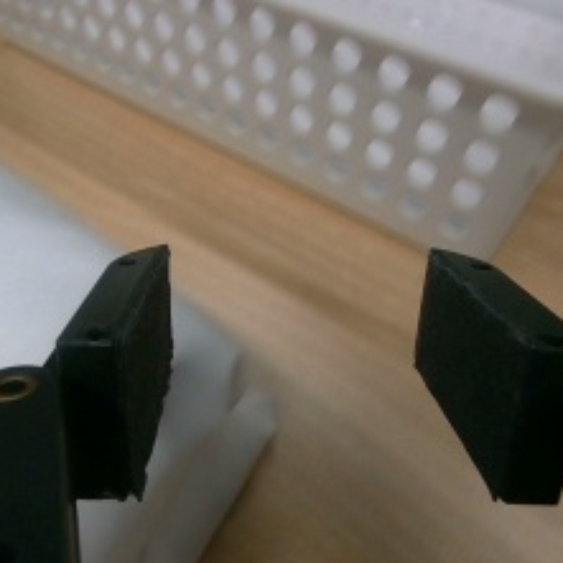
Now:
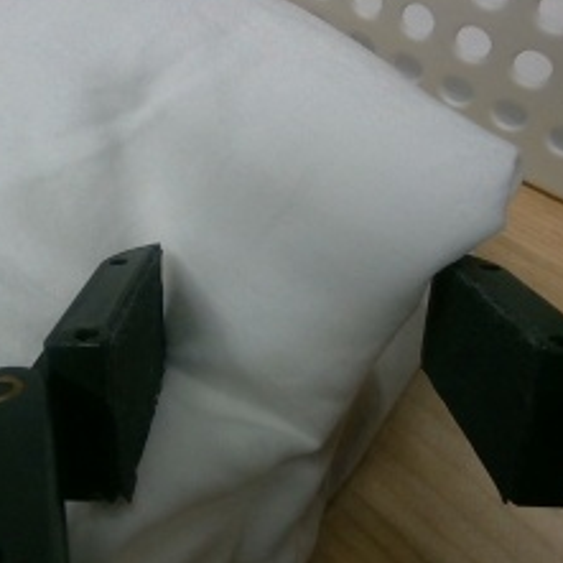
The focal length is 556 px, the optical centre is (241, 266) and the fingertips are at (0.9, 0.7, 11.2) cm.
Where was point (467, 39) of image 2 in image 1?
[368, 151]
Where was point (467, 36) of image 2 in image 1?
[368, 149]
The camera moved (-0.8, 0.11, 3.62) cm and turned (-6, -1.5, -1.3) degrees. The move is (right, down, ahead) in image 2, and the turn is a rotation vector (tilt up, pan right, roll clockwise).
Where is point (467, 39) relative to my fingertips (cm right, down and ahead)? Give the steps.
Same point in image 1: (368, 151)
Lens distortion: small
Corrected for the turn = (368, 151) rotated by (6, 1.5, 1.3) degrees = (391, 91)
Disparity in x = 391 - 467 = -76 px
Pixels from centre = 391 - 241 = 150 px
Depth = (focal length * move right - pixels from centre * move ahead) / disparity = (556 * (-0.8) - 150 * 3.62) / (-76) = (-444.8 - 543) / (-76) = -987.8 / (-76) = 13.0 cm
Right of the camera = (x - centre x) * depth / focal length = (467 - 241) * 13.0 / 556 = 5.3 cm
Down from the camera = (y - centre y) * depth / focal length = (39 - 266) * 13.0 / 556 = -5.3 cm
From the fingertips = (right, down, depth) - fingertips = (5.3, -5.3, 13.0) - (0.9, 0.7, 11.2) = (4.4, -6.0, 1.8) cm
Would closing now pinch that exact spot? no
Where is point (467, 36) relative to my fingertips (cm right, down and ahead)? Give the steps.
Same point in image 1: (368, 149)
Lens distortion: small
Corrected for the turn = (368, 149) rotated by (6, 1.5, 1.3) degrees = (391, 89)
Disparity in x = 391 - 467 = -76 px
Pixels from centre = 391 - 241 = 150 px
Depth = (focal length * move right - pixels from centre * move ahead) / disparity = (556 * (-0.8) - 150 * 3.62) / (-76) = (-444.8 - 543) / (-76) = -987.8 / (-76) = 13.0 cm
Right of the camera = (x - centre x) * depth / focal length = (467 - 241) * 13.0 / 556 = 5.3 cm
Down from the camera = (y - centre y) * depth / focal length = (36 - 266) * 13.0 / 556 = -5.4 cm
From the fingertips = (right, down, depth) - fingertips = (5.3, -5.4, 13.0) - (0.9, 0.7, 11.2) = (4.4, -6.1, 1.8) cm
Would closing now pinch that exact spot? no
